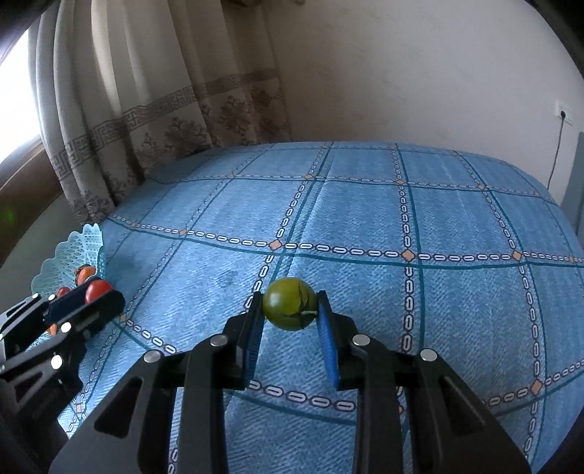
[request] If you rotated the image a half turn, which side of the red fruit at pixel (100, 288) would the green fruit at pixel (288, 305) be on, right or left? Format: JSON
[reply] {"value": "left"}
[request] To close the gap between the green fruit at pixel (288, 305) and the red fruit at pixel (100, 288) by moving only the red fruit at pixel (100, 288), which way should the arm slide it in the image, right or left? Format: JSON
[reply] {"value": "right"}
